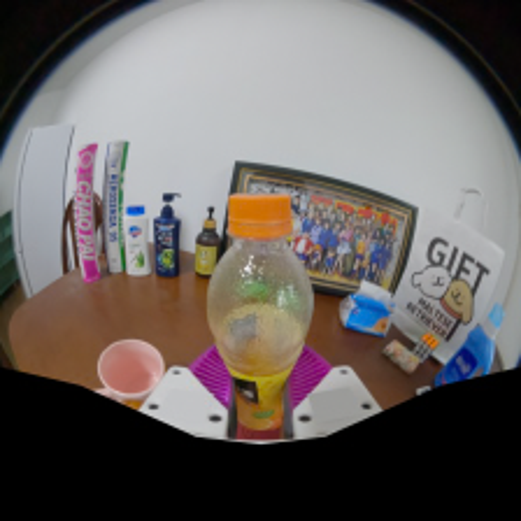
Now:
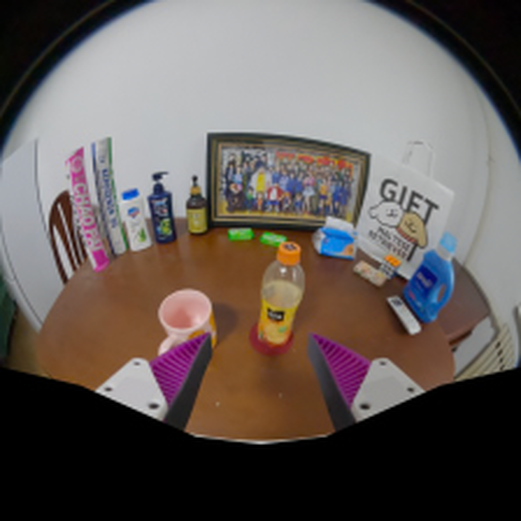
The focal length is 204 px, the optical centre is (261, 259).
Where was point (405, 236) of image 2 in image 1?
[449, 309]
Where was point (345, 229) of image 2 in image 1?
[381, 298]
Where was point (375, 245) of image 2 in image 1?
[413, 320]
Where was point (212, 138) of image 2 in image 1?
[240, 168]
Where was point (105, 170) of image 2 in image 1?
[115, 176]
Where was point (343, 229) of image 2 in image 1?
[378, 298]
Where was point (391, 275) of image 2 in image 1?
[426, 359]
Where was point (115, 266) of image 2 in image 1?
[104, 283]
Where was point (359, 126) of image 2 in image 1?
[406, 175]
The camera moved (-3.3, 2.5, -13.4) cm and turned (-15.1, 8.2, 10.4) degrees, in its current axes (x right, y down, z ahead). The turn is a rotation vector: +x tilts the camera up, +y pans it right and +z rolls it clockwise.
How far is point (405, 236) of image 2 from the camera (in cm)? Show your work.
In image 1: (449, 309)
Lens distortion: too large to triangulate
Depth ≈ 54.0 cm
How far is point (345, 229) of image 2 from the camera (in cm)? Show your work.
In image 1: (381, 298)
Lens distortion: too large to triangulate
Depth ≈ 62.5 cm
